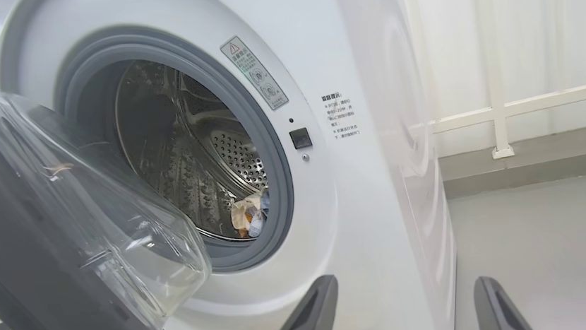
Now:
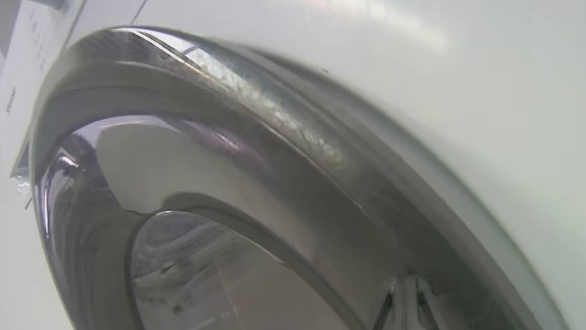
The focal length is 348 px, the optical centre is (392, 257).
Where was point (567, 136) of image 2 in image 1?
[285, 58]
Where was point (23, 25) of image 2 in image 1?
out of view
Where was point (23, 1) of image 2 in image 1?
out of view
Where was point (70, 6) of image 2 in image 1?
out of view
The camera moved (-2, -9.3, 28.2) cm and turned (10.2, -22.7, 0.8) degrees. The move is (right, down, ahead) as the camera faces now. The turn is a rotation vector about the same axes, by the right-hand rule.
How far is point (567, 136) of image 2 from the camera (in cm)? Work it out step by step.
In image 1: (285, 58)
Lens distortion: small
With the camera's turn undone = (285, 58) rotated by (-10.2, 22.7, -0.8) degrees = (427, 140)
Parallax in x = 427 - 567 = -140 px
Pixels from centre = 427 - 392 = 35 px
Depth = (focal length · move right - pixels from centre · move ahead) / parallax = (348 · (-2) - 35 · 28.2) / (-140) = (-696 - 987) / (-140) = -1683 / (-140) = 12.0 cm
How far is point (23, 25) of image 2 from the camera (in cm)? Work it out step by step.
In image 1: out of view, so can't triangulate
Estimated depth ≈ 27.3 cm
